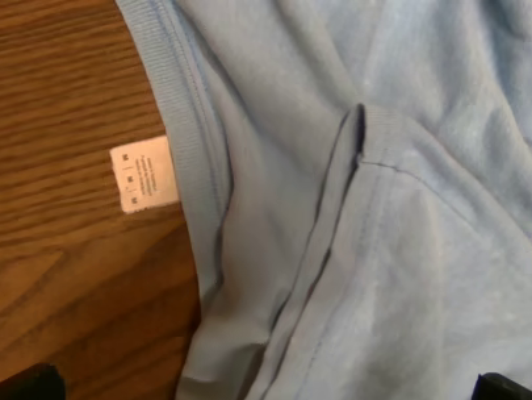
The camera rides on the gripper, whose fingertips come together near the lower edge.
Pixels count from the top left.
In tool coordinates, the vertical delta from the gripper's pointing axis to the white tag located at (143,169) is 0.023 m up.
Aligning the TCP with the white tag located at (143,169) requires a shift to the left.
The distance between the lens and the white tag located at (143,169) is 0.166 m.
